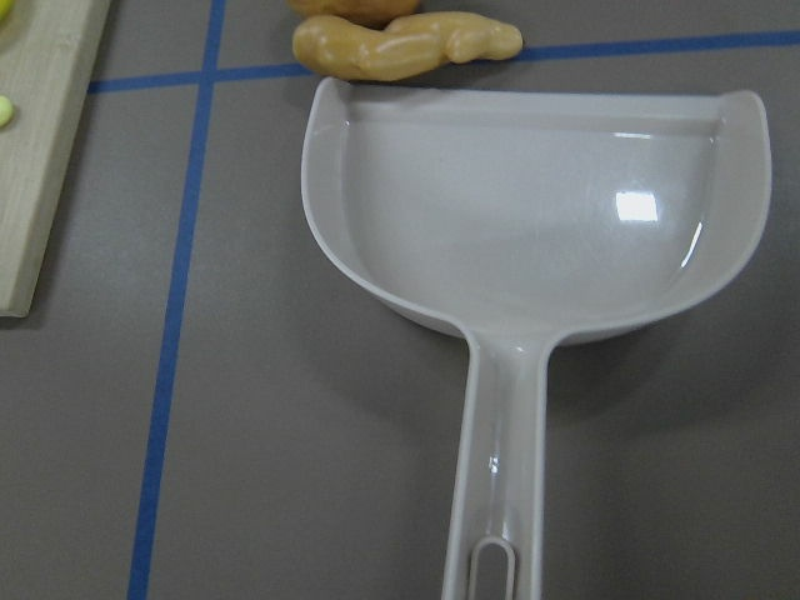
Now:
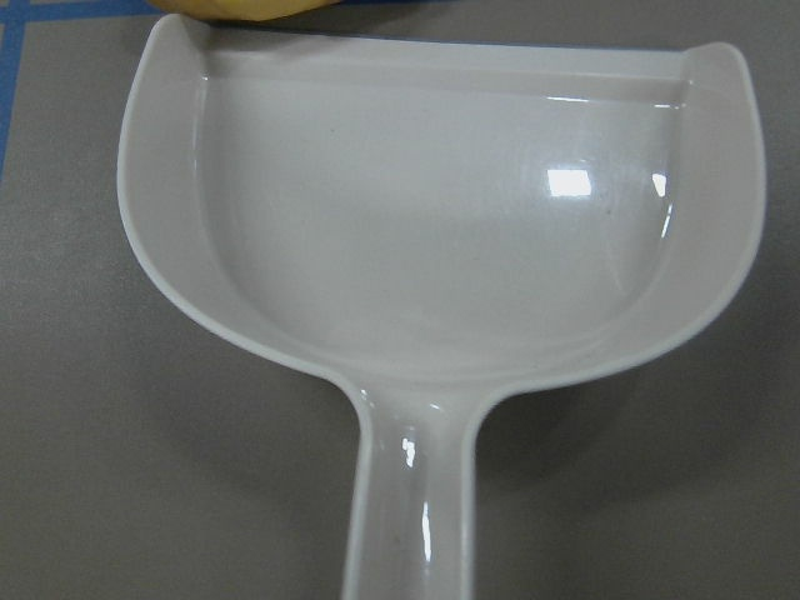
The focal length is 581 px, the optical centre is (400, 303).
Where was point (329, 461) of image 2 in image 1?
[437, 400]
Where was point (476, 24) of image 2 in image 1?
[551, 77]
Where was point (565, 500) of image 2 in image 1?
[617, 434]
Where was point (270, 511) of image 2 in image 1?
[394, 434]
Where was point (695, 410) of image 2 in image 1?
[722, 371]
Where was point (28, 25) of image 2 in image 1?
[215, 84]
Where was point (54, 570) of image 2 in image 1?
[240, 469]
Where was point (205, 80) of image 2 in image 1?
[347, 124]
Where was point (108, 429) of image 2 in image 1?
[277, 372]
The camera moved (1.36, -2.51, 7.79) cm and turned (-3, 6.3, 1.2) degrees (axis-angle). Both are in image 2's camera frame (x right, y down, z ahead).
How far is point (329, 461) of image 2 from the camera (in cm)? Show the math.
Same point in image 1: (437, 400)
Lens distortion: small
With the camera's turn undone = (437, 400) rotated by (3, -6.3, -1.2) degrees = (375, 369)
Shift in y = 369 - 461 = -92 px
Pixels from centre = 369 - 303 = 66 px
Depth = (focal length × move down - pixels from centre × move ahead) / shift = (581 × (-2.51) - 66 × 7.79) / (-92) = (-1458.31 - 514.14) / (-92) = -1972.45 / (-92) = 21.4 cm
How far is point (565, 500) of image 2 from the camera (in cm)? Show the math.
Same point in image 1: (617, 434)
Lens distortion: small
With the camera's turn undone = (617, 434) rotated by (3, -6.3, -1.2) degrees = (547, 395)
Shift in y = 395 - 500 = -105 px
Pixels from centre = 395 - 303 = 92 px
Depth = (focal length × move down - pixels from centre × move ahead) / shift = (581 × (-2.51) - 92 × 7.79) / (-105) = (-1458.31 - 716.68) / (-105) = -2174.99 / (-105) = 20.7 cm
